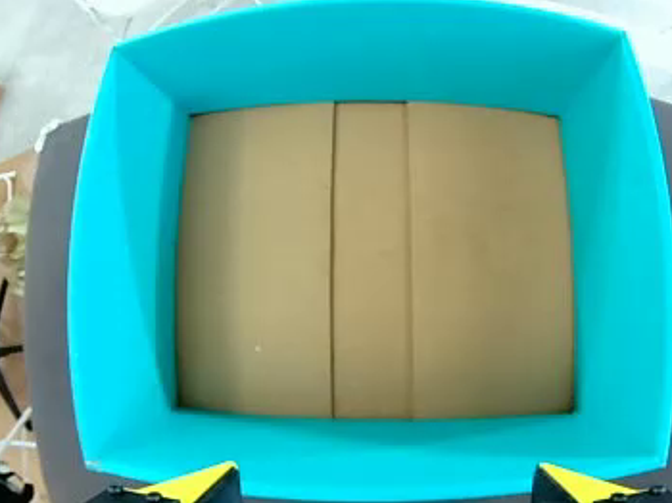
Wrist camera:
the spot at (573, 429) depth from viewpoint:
250 mm
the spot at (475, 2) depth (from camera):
219 mm
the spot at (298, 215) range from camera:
348 mm
